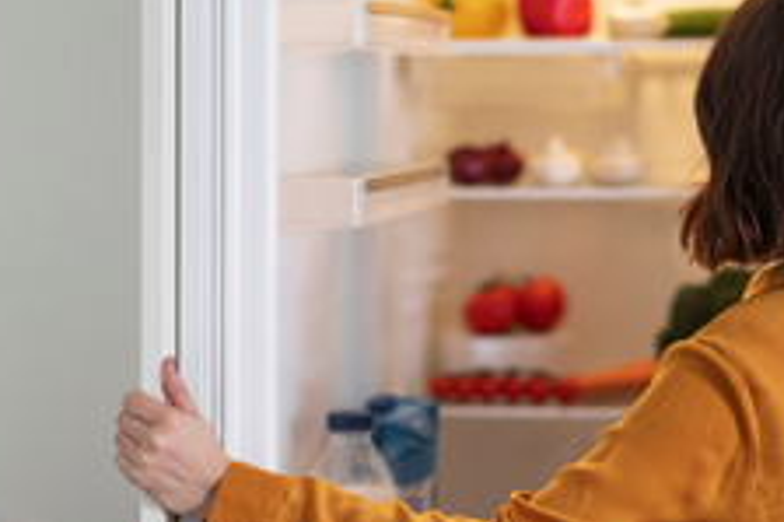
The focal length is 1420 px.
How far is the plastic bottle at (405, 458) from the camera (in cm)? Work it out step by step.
Edge pixels: (412, 396), (412, 508)
Physical size ≈ 12.1 cm
Apparent size = 508 − 396 = 112 px
Distance = focal length × physical size / apparent size = 1420 × 12.1 / 112 = 153.4 cm
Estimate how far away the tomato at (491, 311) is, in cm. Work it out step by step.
Edge pixels: (464, 308), (518, 307)
Physical size ≈ 8.6 cm
Apparent size = √((518 − 464)² + (308 − 307)²) = 54 px
Distance = focal length × physical size / apparent size = 1420 × 8.6 / 54 = 226.1 cm
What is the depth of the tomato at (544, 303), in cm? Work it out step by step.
Edge pixels: (541, 276), (541, 332)
Physical size ≈ 9.0 cm
Apparent size = 332 − 276 = 56 px
Distance = focal length × physical size / apparent size = 1420 × 9.0 / 56 = 228.2 cm
